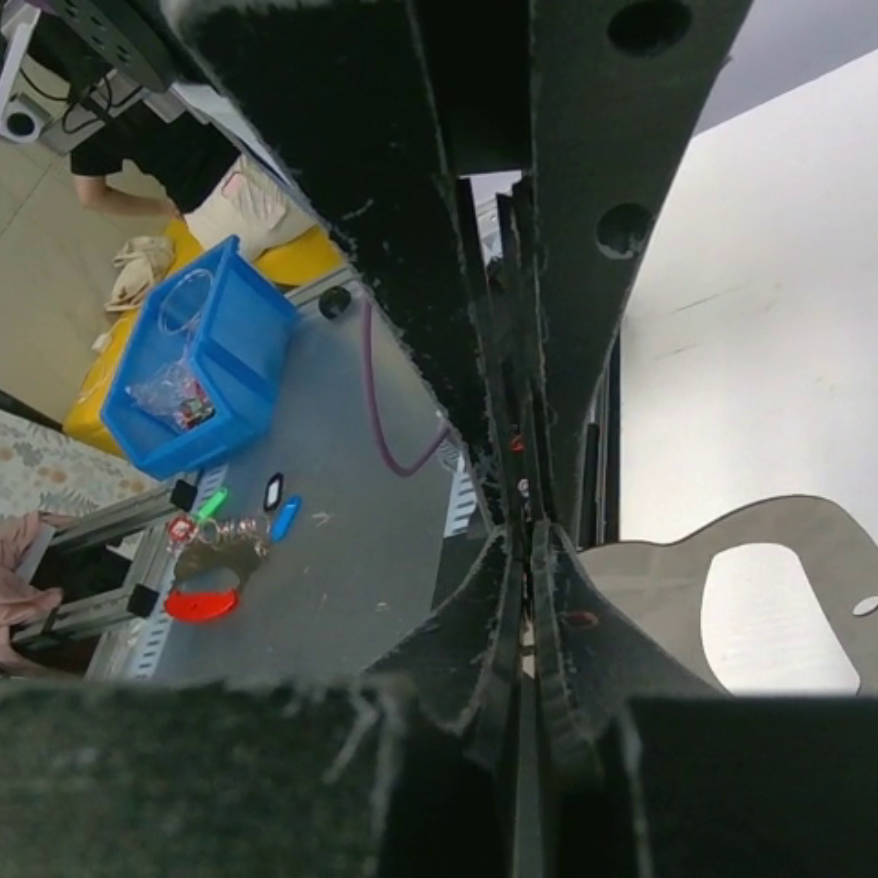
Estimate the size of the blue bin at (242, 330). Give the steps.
Real span ~ 24.0 cm
Edges: (118, 442), (280, 297)
Span in the image = sqrt((280 - 118)**2 + (442 - 297)**2) = 217 px
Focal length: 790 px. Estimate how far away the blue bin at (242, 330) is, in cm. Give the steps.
Depth = focal length * real span / span in the image = 790 * 24.0 / 217 = 87.4 cm
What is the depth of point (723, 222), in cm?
62.2
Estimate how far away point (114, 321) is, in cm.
268.1
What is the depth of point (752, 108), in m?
0.704
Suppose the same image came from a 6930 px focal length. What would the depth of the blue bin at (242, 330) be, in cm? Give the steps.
Depth = focal length * real span / span in the image = 6930 * 24.0 / 217 = 766.5 cm
